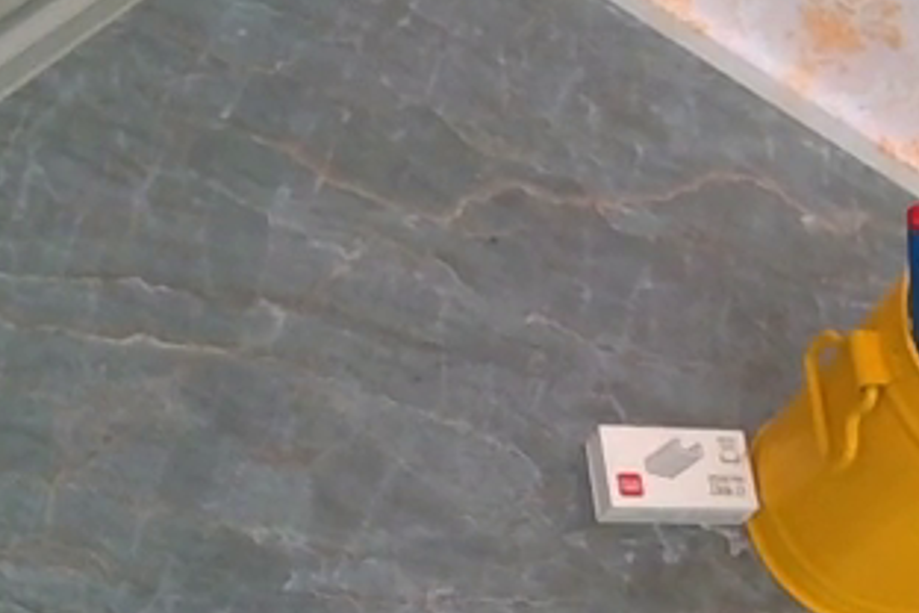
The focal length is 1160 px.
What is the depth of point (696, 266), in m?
0.466
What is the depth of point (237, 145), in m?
0.421
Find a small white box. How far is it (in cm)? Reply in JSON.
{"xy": [655, 473], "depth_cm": 39.0}
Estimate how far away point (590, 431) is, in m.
0.408
